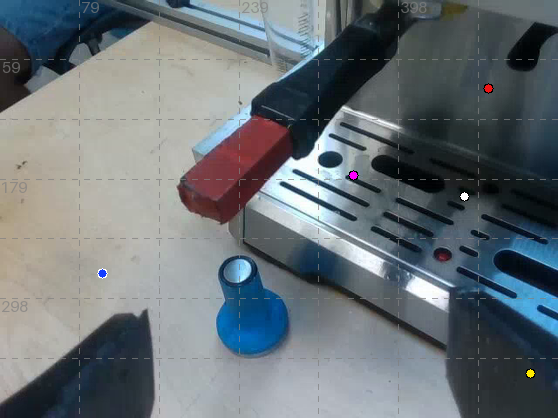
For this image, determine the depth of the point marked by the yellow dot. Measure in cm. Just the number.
8.1
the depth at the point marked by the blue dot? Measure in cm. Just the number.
43.1
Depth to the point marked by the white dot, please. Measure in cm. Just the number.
36.8
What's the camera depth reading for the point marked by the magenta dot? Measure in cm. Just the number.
39.3
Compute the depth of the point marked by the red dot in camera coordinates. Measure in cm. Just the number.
34.9
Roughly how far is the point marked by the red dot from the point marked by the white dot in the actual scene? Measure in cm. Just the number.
7.3
